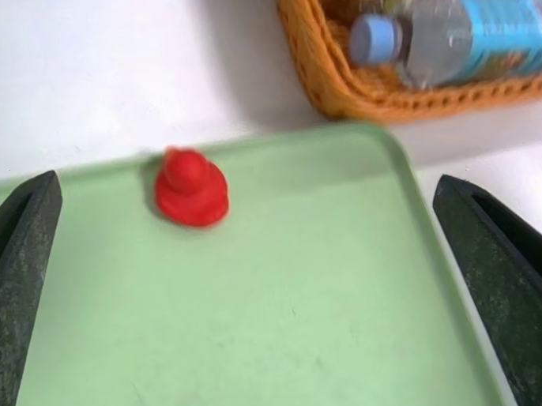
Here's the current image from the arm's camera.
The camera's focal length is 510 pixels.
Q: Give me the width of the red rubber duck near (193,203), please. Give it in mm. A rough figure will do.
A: 46
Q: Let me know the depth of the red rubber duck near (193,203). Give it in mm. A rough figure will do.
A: 317
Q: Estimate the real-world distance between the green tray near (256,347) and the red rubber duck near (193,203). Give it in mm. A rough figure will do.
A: 97
